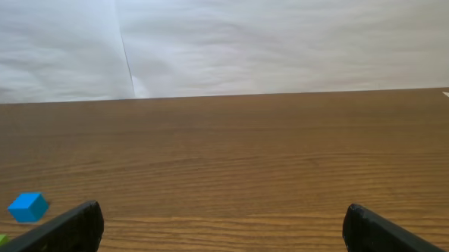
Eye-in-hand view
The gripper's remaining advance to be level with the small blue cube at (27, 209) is 15 cm.
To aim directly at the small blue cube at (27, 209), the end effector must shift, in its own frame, down.
